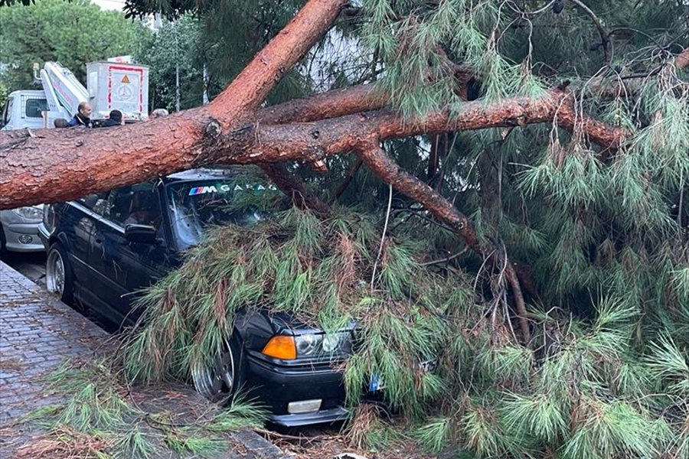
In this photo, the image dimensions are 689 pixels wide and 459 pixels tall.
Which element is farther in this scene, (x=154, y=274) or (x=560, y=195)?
(x=154, y=274)

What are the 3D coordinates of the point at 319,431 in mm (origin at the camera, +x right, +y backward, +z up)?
(-176, -5113, -1436)

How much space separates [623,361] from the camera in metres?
4.38

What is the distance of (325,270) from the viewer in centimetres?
493

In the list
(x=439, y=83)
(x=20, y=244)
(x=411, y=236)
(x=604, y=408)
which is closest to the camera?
(x=604, y=408)

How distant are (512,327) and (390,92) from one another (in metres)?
1.82

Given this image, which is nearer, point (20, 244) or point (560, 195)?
point (560, 195)

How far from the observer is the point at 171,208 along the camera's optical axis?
650 centimetres

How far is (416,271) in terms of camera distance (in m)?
5.15

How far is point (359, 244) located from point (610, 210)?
1.76 metres

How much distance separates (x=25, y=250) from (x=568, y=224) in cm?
832

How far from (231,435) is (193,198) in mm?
2617

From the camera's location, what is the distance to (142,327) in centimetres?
550

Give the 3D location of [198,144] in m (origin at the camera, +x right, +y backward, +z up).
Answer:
(-0.80, -3.94, 0.46)

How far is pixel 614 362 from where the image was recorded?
168 inches

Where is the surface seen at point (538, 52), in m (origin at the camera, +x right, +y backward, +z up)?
(1.61, -5.98, 1.47)

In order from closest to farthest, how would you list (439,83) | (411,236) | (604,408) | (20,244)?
(604,408)
(439,83)
(411,236)
(20,244)

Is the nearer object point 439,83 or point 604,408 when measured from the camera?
point 604,408

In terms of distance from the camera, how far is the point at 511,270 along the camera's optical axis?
5.25 m

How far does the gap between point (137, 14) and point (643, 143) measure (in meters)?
5.46

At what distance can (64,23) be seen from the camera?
25.6 m

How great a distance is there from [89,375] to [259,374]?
1348mm

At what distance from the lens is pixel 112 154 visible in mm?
3574
